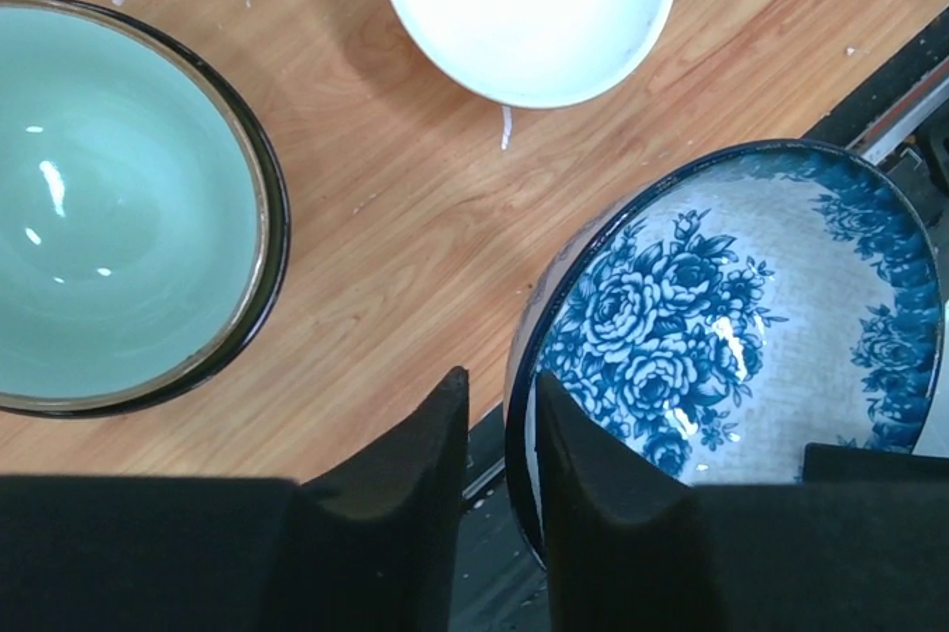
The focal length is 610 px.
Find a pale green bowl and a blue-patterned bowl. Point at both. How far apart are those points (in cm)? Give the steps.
Pale green bowl: at (93, 217), depth ≈ 21.0 cm
Blue-patterned bowl: at (733, 317), depth ≈ 17.8 cm
Difference across the image ≈ 21.5 cm
Depth difference = 21.0 − 17.8 = 3.2 cm
Straight-line distance = √(difference across the image² + depth difference²) = √(21.5² + 3.2²) = 21.7 cm
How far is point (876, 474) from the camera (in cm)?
15.7
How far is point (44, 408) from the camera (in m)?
0.187
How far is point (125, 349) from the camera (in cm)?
20.2
